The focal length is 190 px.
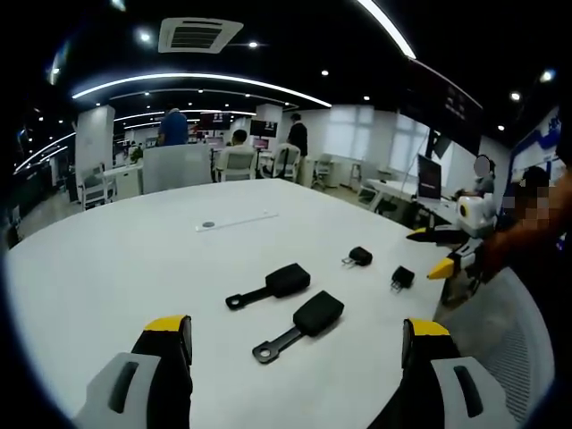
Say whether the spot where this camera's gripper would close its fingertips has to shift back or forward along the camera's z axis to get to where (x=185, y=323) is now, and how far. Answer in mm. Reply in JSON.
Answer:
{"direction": "back", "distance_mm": 33}

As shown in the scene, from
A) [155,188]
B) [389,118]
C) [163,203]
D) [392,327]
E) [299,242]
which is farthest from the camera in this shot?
[389,118]

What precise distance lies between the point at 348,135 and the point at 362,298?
456.3 cm

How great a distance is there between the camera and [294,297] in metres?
0.321

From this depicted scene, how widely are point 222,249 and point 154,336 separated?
38.2 cm

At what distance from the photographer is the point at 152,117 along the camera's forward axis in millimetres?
3963

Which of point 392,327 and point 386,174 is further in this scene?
point 386,174

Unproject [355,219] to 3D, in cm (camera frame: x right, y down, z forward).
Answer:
(23.7, -3.4, 71.7)

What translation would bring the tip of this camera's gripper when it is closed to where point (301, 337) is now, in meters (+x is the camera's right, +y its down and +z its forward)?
(0.006, 0.102, 0.130)

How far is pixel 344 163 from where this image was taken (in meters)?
4.161

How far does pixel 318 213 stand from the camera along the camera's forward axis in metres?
0.728

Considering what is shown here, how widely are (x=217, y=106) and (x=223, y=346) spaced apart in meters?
6.536

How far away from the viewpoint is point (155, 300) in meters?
0.249

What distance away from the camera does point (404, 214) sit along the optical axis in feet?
6.940

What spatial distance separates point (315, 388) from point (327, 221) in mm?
548

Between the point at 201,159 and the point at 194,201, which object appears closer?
the point at 194,201

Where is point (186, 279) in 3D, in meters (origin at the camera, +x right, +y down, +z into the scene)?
(-0.214, 0.101, 0.318)

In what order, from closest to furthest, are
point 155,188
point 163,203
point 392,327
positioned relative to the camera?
point 392,327, point 163,203, point 155,188

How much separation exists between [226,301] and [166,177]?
1003mm

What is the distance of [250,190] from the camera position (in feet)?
3.043

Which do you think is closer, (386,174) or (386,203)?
(386,203)

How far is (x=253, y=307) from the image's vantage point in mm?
289

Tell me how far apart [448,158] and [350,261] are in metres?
3.448

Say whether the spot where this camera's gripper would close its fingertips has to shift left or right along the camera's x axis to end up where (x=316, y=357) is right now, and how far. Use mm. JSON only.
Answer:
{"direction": "right", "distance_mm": 26}

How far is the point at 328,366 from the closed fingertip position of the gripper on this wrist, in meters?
0.158

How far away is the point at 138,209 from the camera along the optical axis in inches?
23.26

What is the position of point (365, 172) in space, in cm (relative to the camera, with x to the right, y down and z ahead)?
(90.9, -70.7, 222.5)
